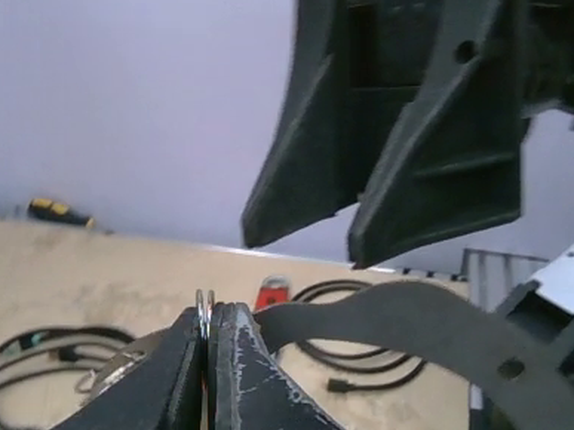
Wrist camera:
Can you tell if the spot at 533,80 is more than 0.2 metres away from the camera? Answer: yes
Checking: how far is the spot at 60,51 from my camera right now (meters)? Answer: 0.816
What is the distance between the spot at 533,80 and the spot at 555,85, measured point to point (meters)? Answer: 0.036
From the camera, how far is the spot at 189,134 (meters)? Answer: 0.835
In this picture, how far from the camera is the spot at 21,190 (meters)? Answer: 0.956
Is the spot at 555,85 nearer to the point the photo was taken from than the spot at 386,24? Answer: no
